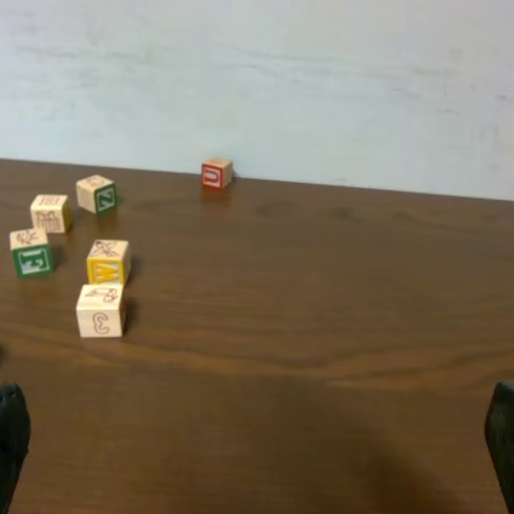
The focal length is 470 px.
1. my fingertips and the green-printed cube located at (x=30, y=247), less than 52 centimeters apart? (Y/N)
Y
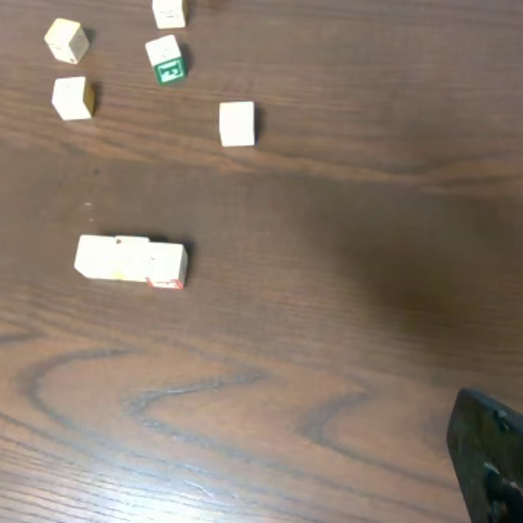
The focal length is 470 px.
2. my fingertips and the green-printed cube located at (x=164, y=57), less than 20 centimeters apart? (Y/N)
N
